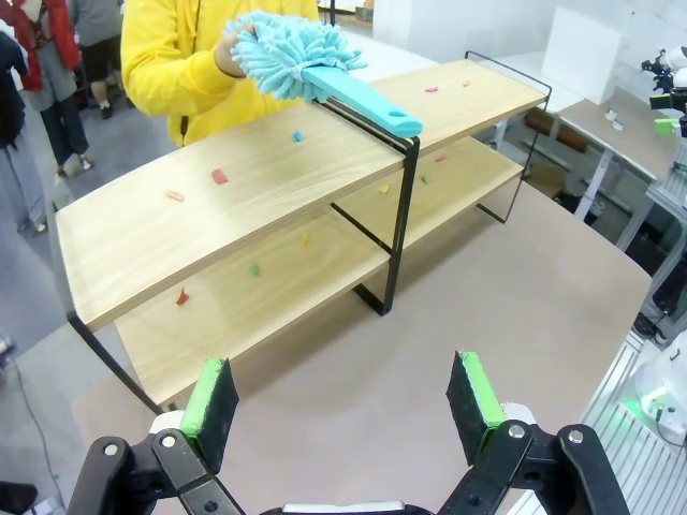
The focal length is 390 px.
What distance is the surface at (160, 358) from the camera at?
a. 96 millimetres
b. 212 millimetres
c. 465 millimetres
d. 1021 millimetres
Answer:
c.
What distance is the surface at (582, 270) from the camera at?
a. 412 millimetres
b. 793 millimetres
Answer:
b.
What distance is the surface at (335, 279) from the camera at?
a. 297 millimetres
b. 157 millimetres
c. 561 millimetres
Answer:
c.
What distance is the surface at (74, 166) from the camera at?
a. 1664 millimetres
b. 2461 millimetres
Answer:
b.
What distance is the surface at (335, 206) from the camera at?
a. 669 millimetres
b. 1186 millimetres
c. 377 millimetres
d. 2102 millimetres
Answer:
a.
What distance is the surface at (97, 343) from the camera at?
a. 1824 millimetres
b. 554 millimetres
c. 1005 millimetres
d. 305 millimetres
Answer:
d.
